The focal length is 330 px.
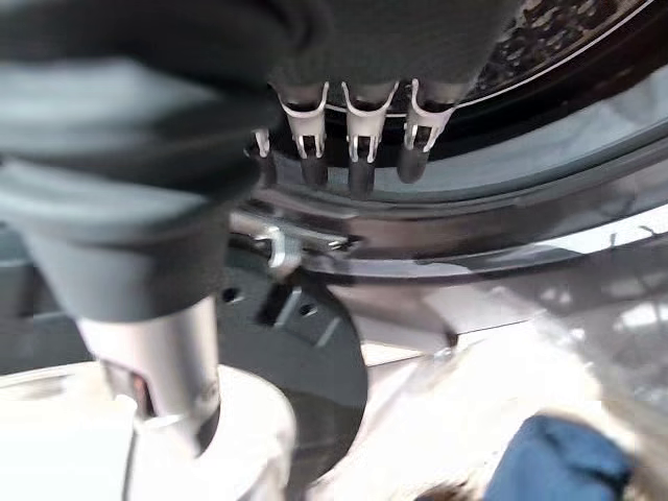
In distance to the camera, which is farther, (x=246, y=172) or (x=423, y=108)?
(x=423, y=108)

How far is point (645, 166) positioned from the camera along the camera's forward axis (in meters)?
0.200

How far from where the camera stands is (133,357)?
70 millimetres

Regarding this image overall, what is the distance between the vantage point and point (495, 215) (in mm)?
241

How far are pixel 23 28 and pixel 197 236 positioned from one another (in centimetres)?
3.5

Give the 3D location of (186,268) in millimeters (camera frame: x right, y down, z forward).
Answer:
(-26, 0, 64)

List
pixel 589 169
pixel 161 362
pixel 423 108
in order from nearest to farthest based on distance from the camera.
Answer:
pixel 161 362, pixel 423 108, pixel 589 169

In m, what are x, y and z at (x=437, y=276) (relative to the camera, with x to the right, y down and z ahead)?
(0.092, 0.007, 0.255)

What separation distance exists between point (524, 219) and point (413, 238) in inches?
3.06

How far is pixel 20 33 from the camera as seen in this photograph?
0.038 meters

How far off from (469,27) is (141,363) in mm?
95

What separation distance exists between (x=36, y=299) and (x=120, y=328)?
14.6 cm

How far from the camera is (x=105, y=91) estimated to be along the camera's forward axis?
0.044m

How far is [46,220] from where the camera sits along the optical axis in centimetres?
5.1

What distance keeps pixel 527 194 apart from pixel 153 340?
0.251 meters

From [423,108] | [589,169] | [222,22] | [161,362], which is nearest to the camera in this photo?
[222,22]

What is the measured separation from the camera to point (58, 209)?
5.0cm

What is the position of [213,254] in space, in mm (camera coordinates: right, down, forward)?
(-21, -3, 67)

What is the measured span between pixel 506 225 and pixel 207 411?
23.9 cm

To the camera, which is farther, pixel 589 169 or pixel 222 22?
pixel 589 169

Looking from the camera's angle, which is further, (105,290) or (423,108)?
(423,108)

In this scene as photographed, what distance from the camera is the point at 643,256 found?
0.233 meters

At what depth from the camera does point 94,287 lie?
0.060 m
